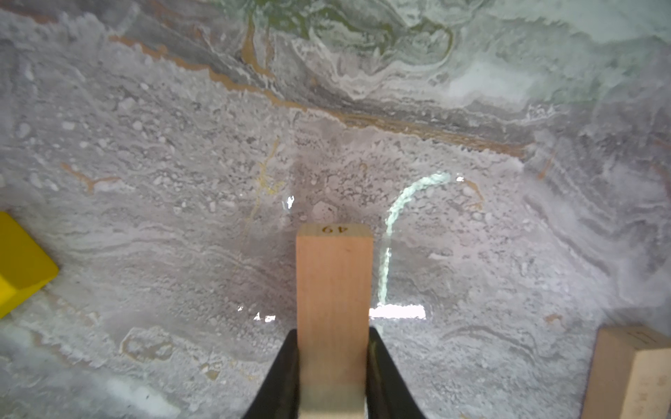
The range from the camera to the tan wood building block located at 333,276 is 0.075 meters.
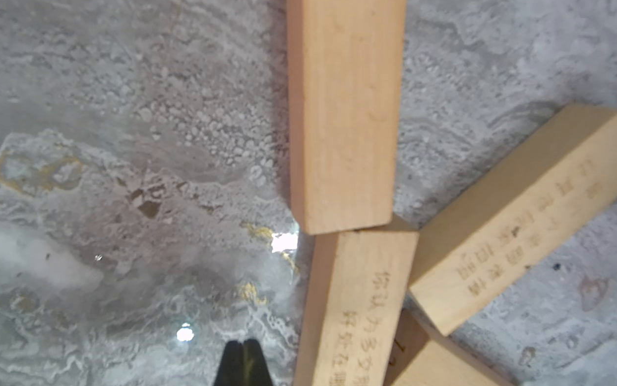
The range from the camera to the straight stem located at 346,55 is 0.077 meters.
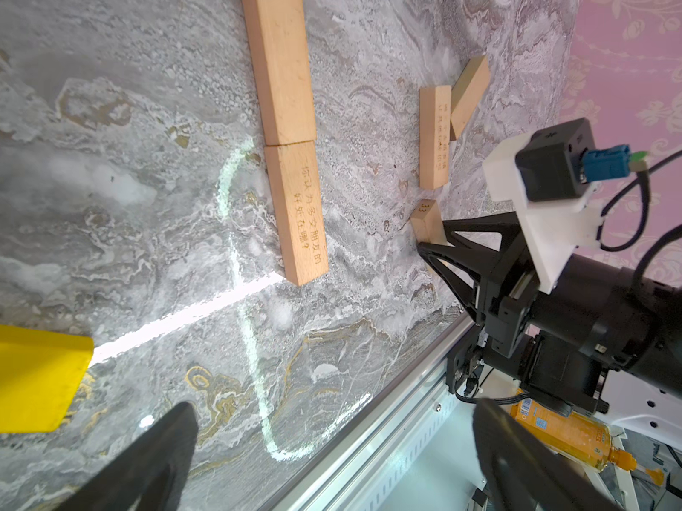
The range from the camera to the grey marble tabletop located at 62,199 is 0.103 meters.
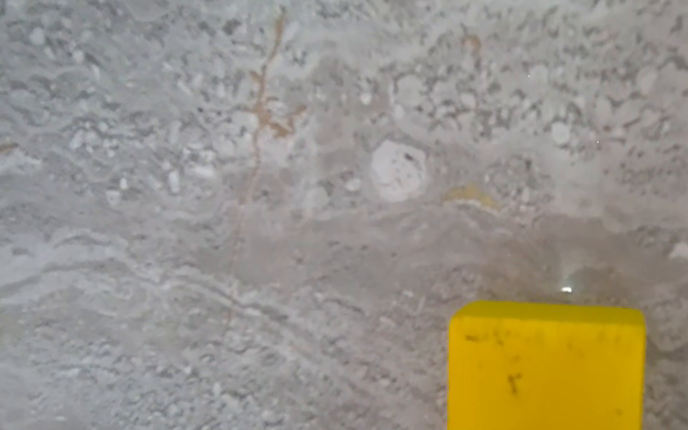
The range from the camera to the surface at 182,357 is 0.126 meters.
